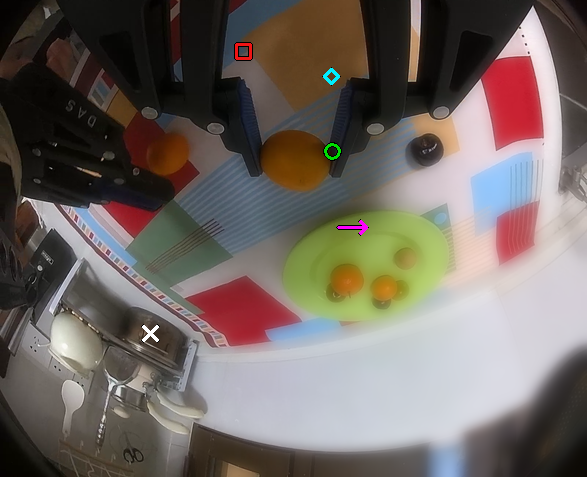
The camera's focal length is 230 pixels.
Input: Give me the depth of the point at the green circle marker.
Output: About 10.3 centimeters.
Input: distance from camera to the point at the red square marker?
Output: About 13.5 centimeters.
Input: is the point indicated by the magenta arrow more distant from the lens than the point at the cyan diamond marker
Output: Yes.
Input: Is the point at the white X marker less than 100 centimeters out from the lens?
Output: Yes.
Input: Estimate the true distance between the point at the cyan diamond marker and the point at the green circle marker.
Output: About 9.4 centimeters.
